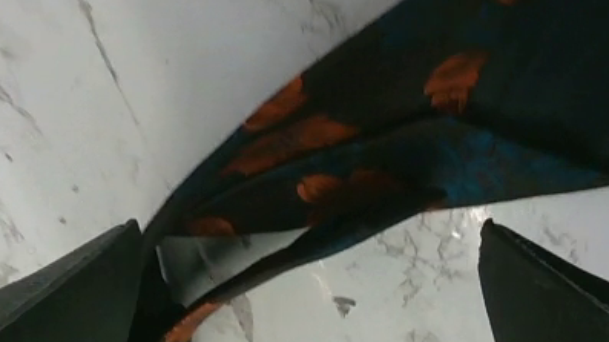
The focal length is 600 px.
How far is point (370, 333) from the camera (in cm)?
22.2
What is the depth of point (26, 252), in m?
0.298
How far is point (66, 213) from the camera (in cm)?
27.1
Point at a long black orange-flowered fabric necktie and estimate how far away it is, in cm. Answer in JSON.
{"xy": [549, 65], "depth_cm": 15.5}
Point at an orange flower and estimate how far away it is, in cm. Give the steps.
Position in the image: (450, 85)
Opposite edges: (439, 108), (465, 52)
Size in pixels = √((465 − 439)² + (108 − 52)²) = 62 px
True size ≈ 1.7 cm
Depth = focal length × true size / size in pixels = 600 × 1.7 / 62 = 16.5 cm
